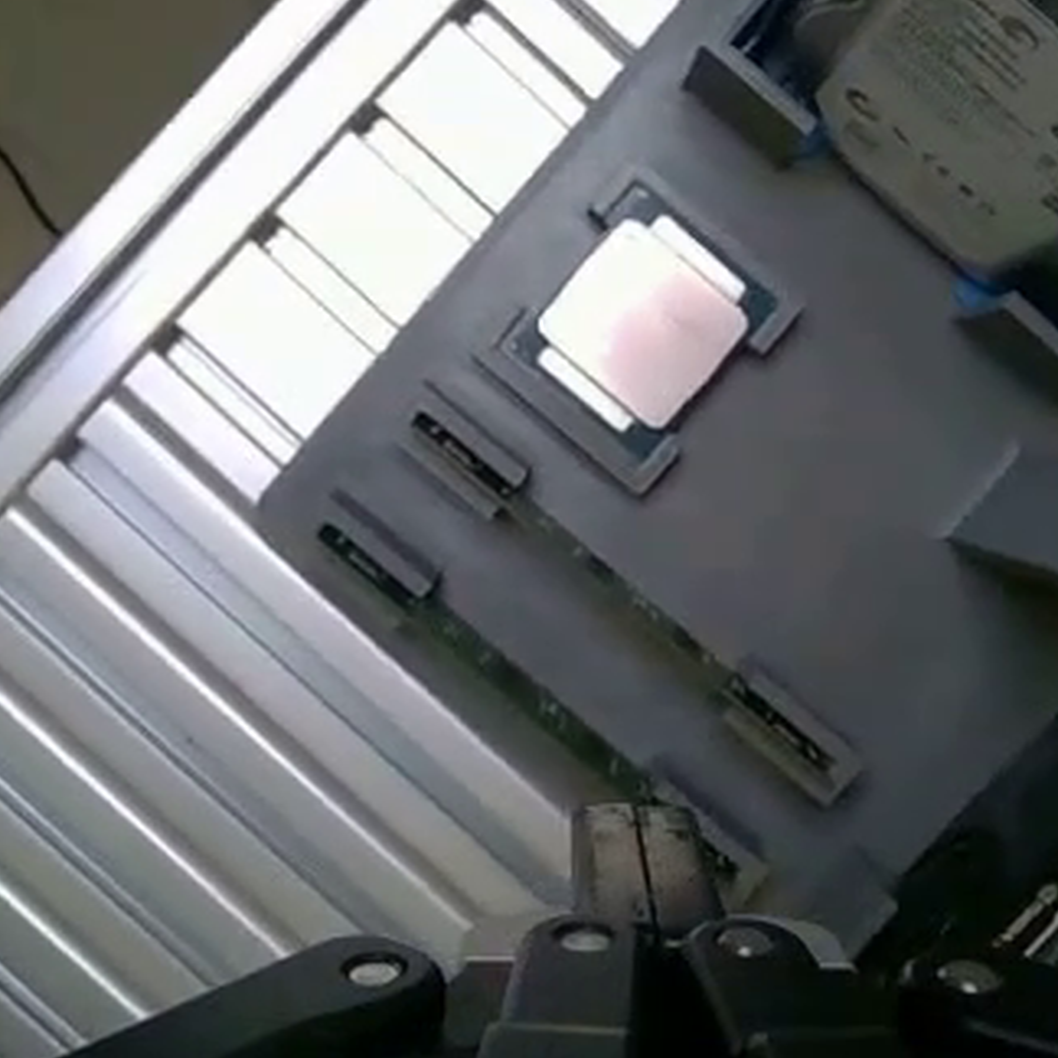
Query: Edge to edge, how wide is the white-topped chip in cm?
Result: Approx. 4.2 centimetres
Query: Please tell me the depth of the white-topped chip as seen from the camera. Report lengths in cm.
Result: Approx. 32.2 centimetres
